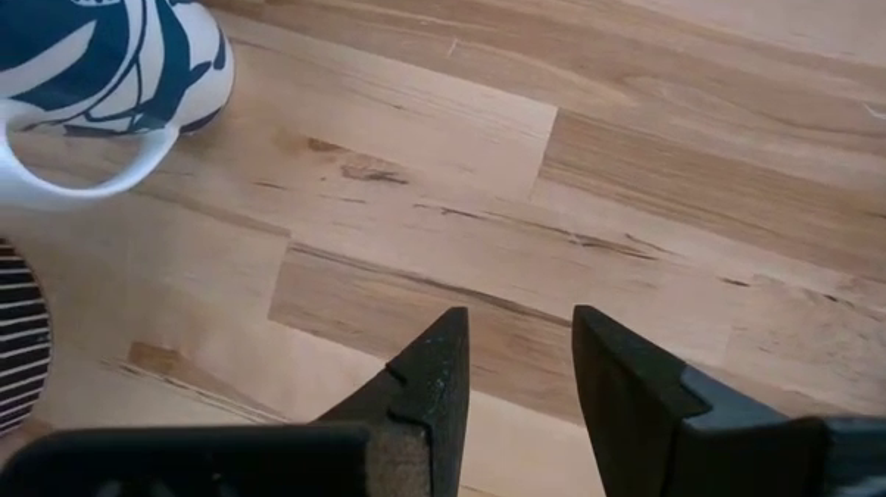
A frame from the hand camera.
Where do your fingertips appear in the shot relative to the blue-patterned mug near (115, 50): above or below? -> Below
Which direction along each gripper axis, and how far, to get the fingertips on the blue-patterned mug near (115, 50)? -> Left 12.7 centimeters, up 6.1 centimeters and forward 6.7 centimeters
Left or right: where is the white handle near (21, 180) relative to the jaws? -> Left
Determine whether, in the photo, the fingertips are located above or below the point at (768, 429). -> Above
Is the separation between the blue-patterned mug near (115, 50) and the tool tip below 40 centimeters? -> Yep
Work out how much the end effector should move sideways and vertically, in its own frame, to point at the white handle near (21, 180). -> Left 14.5 centimeters and up 2.5 centimeters
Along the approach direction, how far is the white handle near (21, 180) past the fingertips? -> Around 4.0 centimeters
